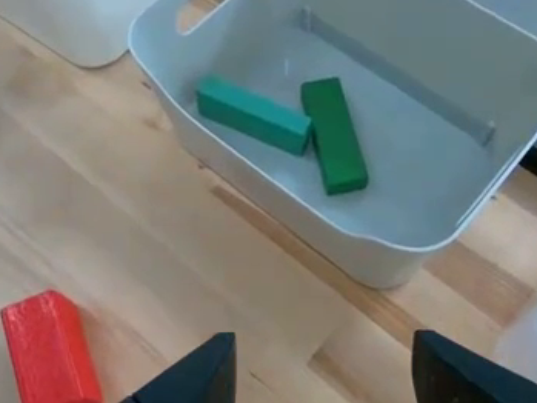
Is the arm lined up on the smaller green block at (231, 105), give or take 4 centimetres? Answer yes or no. No
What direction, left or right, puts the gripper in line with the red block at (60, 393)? Left
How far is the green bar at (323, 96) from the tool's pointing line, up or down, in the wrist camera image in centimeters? Up by 5 centimetres
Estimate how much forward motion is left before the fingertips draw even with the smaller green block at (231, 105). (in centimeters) 22 centimetres
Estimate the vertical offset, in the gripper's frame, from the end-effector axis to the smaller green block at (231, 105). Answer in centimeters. Up by 4 centimetres
